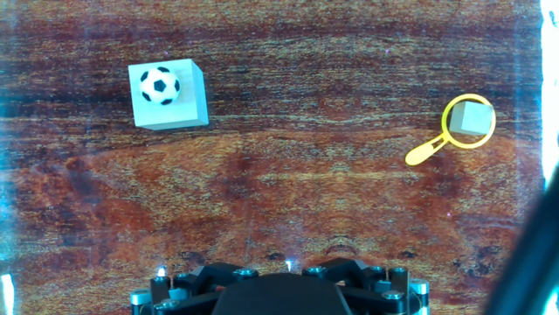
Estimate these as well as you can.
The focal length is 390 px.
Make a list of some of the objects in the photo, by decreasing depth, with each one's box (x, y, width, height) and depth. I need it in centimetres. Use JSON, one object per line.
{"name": "yellow magnifying glass", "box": [405, 94, 91, 71], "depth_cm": 44.7}
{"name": "white cube block", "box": [449, 102, 44, 34], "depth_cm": 41.8}
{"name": "white cube block", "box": [128, 59, 81, 71], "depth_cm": 38.2}
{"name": "black and white soccer ball", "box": [140, 66, 41, 39], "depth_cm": 35.0}

